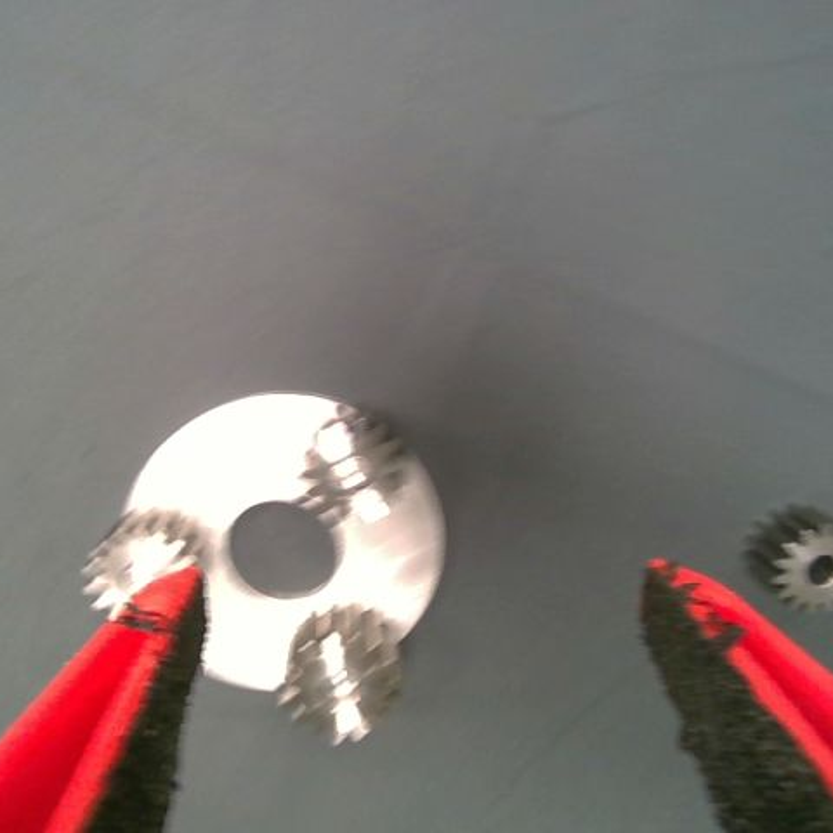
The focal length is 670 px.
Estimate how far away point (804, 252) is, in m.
0.28
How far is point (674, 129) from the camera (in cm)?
26.6
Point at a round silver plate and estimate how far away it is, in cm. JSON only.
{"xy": [240, 459], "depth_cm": 27.2}
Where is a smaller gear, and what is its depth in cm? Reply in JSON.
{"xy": [150, 545], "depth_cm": 25.9}
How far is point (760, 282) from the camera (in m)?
0.28
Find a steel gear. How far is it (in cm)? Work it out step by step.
Pixel: (344, 677)
Edges: (309, 723), (378, 612)
Apparent size = √((378 − 309)² + (723 − 612)²) = 131 px
Actual size ≈ 5.3 cm
Distance = focal length × actual size ÷ apparent size = 670 × 5.3 ÷ 131 = 27.1 cm
